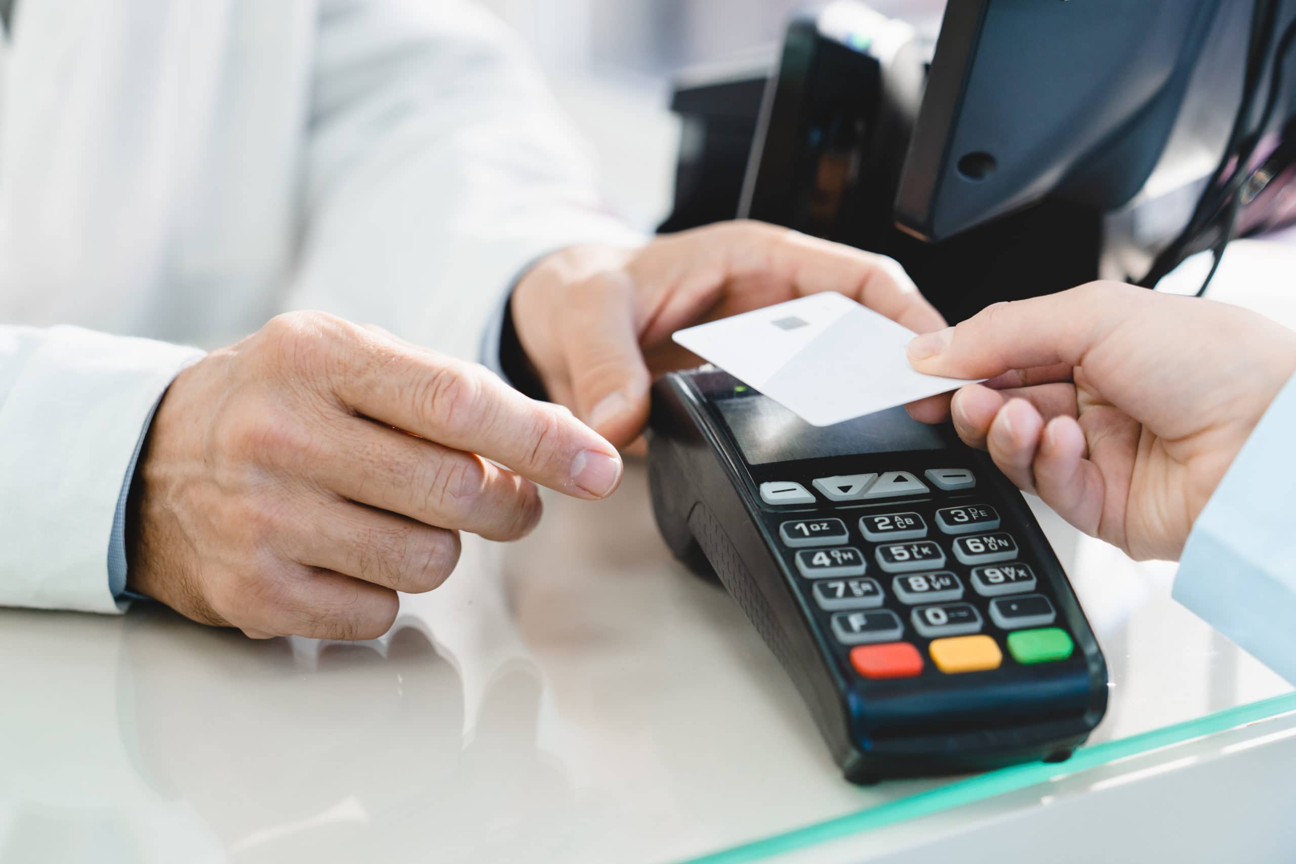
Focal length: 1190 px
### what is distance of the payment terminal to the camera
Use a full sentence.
The image puts the payment terminal at a depth of 300 mm.

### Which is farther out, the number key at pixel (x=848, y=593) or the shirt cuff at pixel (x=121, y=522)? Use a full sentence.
Of the number key at pixel (x=848, y=593) and the shirt cuff at pixel (x=121, y=522), the camera is farther from the shirt cuff.

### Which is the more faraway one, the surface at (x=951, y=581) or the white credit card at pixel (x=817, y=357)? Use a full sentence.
Of the surface at (x=951, y=581) and the white credit card at pixel (x=817, y=357), the more distant from the viewpoint is the white credit card at pixel (x=817, y=357).

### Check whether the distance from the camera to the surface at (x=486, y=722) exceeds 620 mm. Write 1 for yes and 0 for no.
0

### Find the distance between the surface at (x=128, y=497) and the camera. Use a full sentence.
The distance from the camera to the surface at (x=128, y=497) is 349 mm.

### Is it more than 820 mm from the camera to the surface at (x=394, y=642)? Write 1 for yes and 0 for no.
0

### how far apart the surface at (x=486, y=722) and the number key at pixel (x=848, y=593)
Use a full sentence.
The distance of the surface at (x=486, y=722) from the number key at pixel (x=848, y=593) is about 97 mm.

